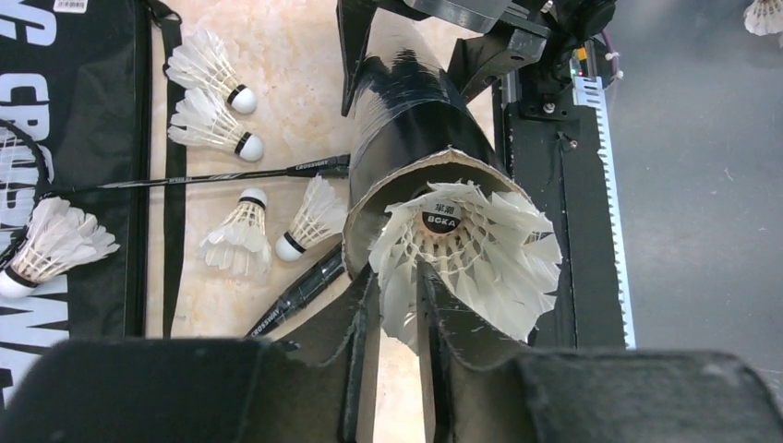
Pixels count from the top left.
<question>Along the approach direction, how far is the white feather shuttlecock at (319, 221) past the fingertips?
[1] 15.6 cm
[2] 33.4 cm
[3] 3.4 cm
[4] 7.3 cm</question>
<answer>[1] 15.6 cm</answer>
<question>How much left-right adjustment before the fingers are lined up with the racket at (25, 174)?
[1] 34.7 cm to the right
[2] 34.7 cm to the left</question>
<answer>[2] 34.7 cm to the left</answer>
<question>Is the white feather shuttlecock at (319, 221) to the gripper's left or to its right?
[1] right
[2] left</question>
<answer>[2] left</answer>
<question>how much further does the gripper need to advance to be level with the racket at (25, 174)
[1] 18.8 cm
[2] 9.1 cm
[3] 13.1 cm
[4] 6.3 cm</question>
<answer>[1] 18.8 cm</answer>
